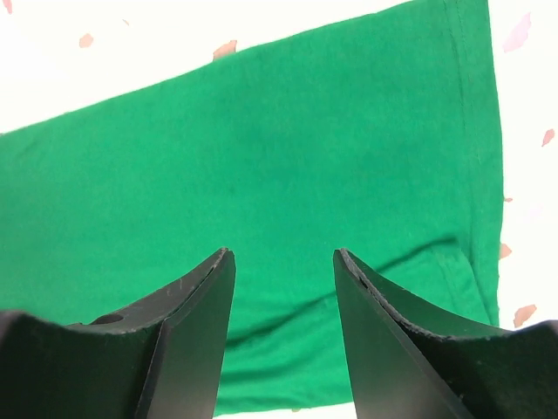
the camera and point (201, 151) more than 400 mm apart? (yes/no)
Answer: No
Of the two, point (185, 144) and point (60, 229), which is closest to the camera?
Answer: point (185, 144)
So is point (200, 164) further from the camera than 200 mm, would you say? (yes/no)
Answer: Yes
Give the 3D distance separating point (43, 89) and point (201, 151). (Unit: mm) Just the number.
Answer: 118
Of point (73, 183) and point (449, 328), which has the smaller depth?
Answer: point (449, 328)
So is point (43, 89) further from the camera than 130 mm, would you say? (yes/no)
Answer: Yes
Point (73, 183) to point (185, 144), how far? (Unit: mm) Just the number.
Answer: 99
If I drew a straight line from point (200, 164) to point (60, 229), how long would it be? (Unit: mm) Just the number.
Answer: 138
